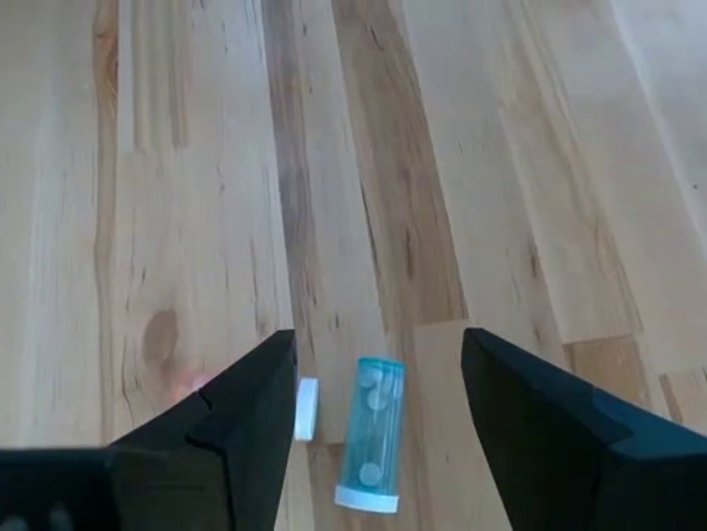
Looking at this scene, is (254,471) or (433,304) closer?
(254,471)

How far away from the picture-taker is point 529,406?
3.04 inches

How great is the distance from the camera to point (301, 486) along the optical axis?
0.703 ft

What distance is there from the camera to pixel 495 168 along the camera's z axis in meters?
0.268

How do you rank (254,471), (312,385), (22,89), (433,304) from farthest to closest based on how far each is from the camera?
(22,89)
(433,304)
(312,385)
(254,471)

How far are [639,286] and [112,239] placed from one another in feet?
0.906

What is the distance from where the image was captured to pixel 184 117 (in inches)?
10.55

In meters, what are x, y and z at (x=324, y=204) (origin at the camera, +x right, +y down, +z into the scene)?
(-0.016, -0.033, 0.256)

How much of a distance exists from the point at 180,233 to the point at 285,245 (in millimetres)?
55

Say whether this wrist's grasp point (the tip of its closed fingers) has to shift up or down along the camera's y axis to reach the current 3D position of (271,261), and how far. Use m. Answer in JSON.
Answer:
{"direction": "up", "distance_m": 0.020}

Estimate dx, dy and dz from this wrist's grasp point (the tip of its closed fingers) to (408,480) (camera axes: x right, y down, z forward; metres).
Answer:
(0.017, 0.079, 0.108)

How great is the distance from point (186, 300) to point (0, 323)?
0.091 meters

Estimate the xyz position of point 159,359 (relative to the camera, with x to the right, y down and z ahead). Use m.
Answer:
(-0.094, 0.045, 0.228)

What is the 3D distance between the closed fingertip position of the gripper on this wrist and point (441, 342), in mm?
134

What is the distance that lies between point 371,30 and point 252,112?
0.302 ft

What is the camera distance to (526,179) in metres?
0.267

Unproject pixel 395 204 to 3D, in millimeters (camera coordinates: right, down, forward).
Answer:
(22, -33, 258)

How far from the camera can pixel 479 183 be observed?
0.264m

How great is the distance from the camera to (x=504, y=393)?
86 millimetres

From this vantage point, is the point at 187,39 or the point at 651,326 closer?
the point at 651,326

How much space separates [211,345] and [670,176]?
10.54 inches

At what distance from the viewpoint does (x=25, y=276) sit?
0.236 m

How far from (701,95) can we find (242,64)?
27.7 cm

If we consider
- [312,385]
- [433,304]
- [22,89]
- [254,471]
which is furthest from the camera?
[22,89]

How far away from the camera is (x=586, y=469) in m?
0.063

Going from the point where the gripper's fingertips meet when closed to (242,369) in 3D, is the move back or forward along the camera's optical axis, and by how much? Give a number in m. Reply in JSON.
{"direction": "back", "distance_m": 0.027}

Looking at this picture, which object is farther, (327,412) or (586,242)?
(586,242)
